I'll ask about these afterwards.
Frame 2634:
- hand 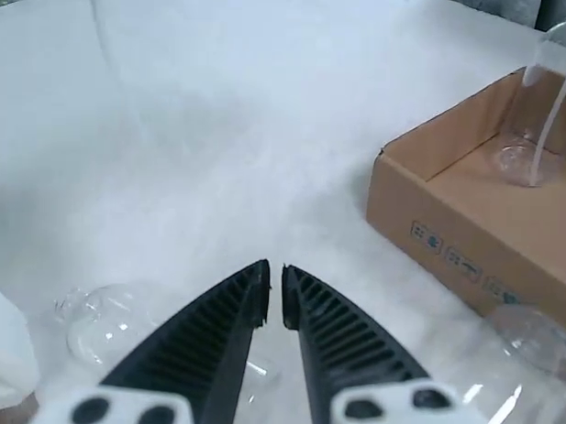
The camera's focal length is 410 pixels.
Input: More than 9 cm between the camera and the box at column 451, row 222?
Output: yes
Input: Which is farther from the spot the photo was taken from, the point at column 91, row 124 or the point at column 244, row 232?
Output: The point at column 91, row 124 is farther.
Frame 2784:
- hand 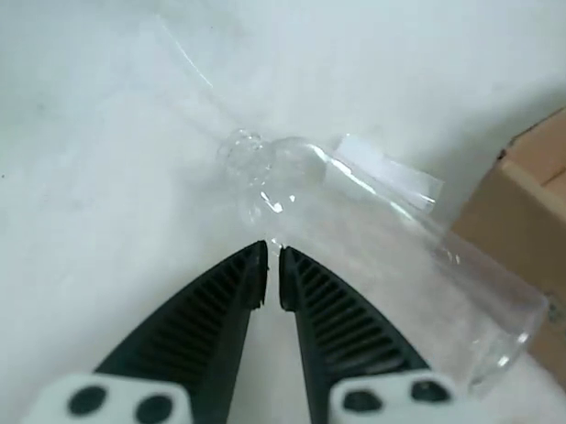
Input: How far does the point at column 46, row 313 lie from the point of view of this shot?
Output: The point at column 46, row 313 sits about 15.0 cm away.
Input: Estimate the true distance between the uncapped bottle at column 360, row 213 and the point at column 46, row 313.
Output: Close to 12.7 cm.
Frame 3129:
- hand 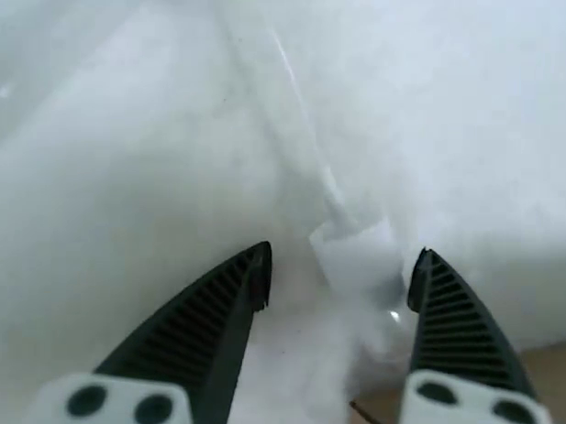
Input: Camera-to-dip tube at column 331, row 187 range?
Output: I'd estimate 14.1 cm.
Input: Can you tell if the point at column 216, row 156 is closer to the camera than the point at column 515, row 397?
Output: no
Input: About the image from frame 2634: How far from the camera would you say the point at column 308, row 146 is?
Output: Around 32.4 cm.
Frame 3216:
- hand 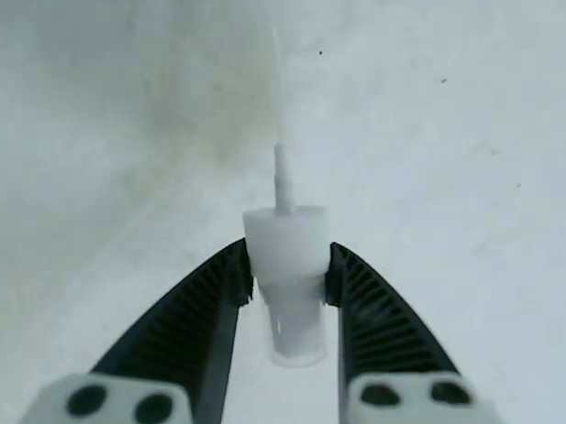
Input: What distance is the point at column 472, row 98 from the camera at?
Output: Estimated at 16.5 cm.
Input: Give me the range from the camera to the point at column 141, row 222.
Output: Maybe 15.6 cm.
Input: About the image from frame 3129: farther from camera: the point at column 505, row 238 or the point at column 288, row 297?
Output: I'd go with the point at column 505, row 238.
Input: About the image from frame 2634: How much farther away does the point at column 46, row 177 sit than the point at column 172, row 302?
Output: I'd say 6.5 cm.
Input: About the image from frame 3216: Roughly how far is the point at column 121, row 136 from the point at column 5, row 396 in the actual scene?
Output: ~12.3 cm
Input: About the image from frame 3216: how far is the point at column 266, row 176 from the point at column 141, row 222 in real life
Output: Around 5.0 cm.
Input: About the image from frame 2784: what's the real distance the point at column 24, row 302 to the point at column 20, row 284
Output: Roughly 0.8 cm.
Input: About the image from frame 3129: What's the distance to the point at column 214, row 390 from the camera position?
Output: The depth is 8.8 cm.
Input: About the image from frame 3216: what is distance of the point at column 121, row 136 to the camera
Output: That's 14.1 cm.
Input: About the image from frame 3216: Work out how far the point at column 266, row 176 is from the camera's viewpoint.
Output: About 16.0 cm.
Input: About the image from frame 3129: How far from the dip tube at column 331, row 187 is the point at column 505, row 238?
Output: My estimate is 7.8 cm.
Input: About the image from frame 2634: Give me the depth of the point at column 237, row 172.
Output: About 30.6 cm.
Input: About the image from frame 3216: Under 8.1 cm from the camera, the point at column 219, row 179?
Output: no
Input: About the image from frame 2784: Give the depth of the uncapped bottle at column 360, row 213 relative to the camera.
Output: 18.0 cm.
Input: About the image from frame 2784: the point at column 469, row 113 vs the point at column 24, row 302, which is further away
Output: Probably the point at column 469, row 113.
